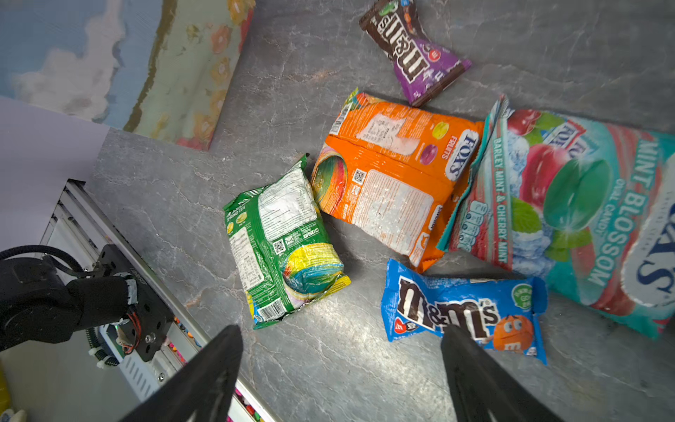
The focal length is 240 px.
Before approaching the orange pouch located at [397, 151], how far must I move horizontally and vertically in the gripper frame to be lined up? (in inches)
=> right 2.0 inches; up 1.3 inches
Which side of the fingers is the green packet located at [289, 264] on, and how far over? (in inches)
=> left 2.0 inches
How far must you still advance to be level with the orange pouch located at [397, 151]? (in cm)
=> ~14.5 centimetres
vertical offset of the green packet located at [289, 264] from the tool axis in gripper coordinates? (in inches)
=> down 2.6 inches
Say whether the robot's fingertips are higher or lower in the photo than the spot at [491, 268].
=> lower
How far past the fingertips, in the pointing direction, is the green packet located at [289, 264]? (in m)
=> ~0.122 metres
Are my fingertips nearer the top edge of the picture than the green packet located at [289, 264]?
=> no
